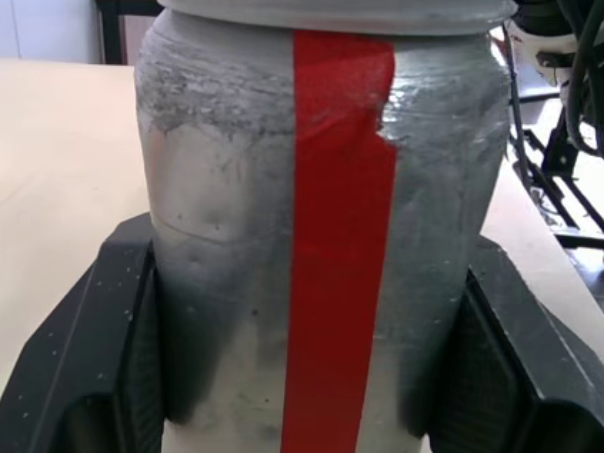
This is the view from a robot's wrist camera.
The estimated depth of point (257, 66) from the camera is 56 mm.
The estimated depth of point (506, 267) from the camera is 75 mm.
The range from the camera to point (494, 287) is 71 mm.
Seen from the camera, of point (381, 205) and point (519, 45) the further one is point (519, 45).
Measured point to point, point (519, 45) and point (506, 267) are 293 mm apart.
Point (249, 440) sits 73 mm from the camera.
